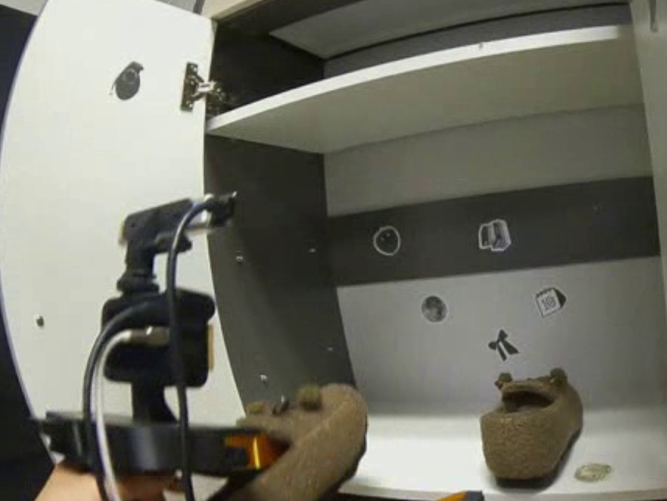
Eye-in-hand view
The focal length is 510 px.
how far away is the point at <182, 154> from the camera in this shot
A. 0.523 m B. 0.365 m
A
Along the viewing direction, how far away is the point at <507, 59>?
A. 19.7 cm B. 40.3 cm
B
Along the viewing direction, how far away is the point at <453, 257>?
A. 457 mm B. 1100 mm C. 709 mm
C
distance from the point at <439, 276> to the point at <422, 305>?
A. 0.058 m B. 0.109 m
A
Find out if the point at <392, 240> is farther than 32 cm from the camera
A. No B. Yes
B
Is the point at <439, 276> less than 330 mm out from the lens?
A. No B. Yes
A
